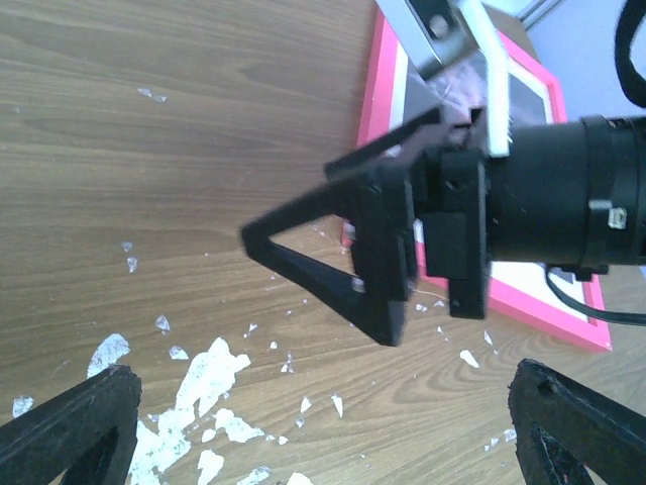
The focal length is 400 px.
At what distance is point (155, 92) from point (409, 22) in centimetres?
20.1

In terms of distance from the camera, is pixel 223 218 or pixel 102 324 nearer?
pixel 102 324

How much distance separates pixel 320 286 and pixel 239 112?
7.85 inches

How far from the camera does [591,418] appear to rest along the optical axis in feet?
0.218

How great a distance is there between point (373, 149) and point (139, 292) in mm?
157

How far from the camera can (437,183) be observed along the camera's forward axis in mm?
131

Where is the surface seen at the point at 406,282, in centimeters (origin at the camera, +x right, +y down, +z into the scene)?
(2.8, 1.2, 13.1)

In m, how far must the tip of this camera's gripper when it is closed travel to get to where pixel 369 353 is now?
0.199

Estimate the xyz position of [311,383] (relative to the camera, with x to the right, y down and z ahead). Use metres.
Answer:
(-0.007, 0.088, 0.256)

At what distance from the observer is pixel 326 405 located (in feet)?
0.839

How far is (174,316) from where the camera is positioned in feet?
0.749

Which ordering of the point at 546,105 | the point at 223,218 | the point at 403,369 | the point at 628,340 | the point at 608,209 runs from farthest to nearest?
1. the point at 546,105
2. the point at 628,340
3. the point at 403,369
4. the point at 223,218
5. the point at 608,209

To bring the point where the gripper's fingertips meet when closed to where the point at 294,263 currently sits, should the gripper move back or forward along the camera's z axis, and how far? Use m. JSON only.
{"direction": "forward", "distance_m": 0.069}

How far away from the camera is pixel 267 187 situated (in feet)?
0.961

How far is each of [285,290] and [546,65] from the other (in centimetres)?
70.9

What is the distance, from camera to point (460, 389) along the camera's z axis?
317 millimetres

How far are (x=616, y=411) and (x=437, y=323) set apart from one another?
26.8 centimetres

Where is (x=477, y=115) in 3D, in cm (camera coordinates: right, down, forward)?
(7.3, -6.1, 18.4)

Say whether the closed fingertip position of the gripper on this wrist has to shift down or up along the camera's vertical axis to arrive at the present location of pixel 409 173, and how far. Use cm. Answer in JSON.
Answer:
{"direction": "up", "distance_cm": 5.6}

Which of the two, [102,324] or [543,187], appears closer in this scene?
[543,187]

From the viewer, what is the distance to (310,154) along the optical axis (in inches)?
12.82

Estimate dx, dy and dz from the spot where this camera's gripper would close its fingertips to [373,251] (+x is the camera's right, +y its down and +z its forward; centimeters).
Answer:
(1.6, -3.3, 3.4)

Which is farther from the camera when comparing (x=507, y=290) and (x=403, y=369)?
(x=507, y=290)

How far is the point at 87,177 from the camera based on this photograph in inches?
9.10

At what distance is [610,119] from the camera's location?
14.0 centimetres

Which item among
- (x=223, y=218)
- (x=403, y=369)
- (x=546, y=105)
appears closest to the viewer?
(x=223, y=218)

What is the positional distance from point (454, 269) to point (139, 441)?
17.6 cm
